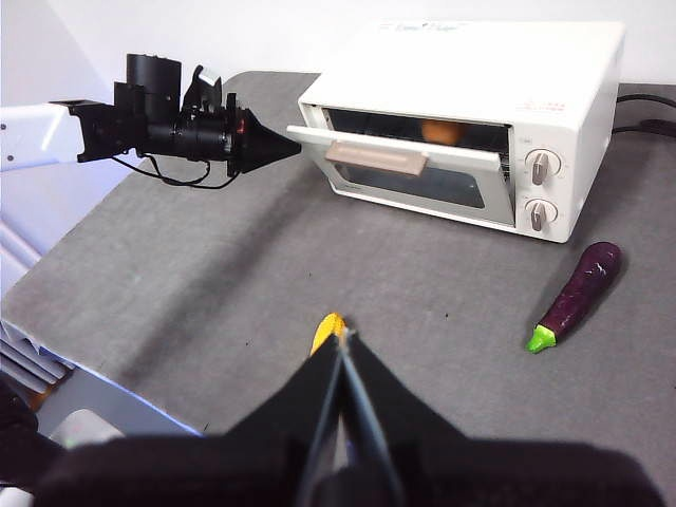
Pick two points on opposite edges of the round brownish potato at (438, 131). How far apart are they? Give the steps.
Real size ≈ 5.2 cm
Endpoints: (421, 130), (462, 134)
Size in pixels = √((462 − 421)² + (134 − 130)²) = 41 px
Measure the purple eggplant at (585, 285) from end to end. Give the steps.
Real size ≈ 15.0 cm
Endpoints: (546, 347), (612, 243)
Size in pixels = √((612 − 546)² + (347 − 243)²) = 123 px
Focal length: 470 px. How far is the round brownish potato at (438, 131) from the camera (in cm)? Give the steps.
Distance = focal length × real size ÷ size in pixels = 470 × 5.2 ÷ 41 = 59.6 cm
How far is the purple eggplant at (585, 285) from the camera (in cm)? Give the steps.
Distance = focal length × real size ÷ size in pixels = 470 × 15.0 ÷ 123 = 57.3 cm
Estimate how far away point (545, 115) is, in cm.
49.1
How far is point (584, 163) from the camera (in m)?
0.55
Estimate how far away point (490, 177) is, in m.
0.58
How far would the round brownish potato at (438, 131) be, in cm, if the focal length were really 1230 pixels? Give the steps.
Distance = focal length × real size ÷ size in pixels = 1230 × 5.2 ÷ 41 = 156.0 cm
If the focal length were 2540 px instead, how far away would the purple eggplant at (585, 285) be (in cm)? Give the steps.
Distance = focal length × real size ÷ size in pixels = 2540 × 15.0 ÷ 123 = 309.8 cm
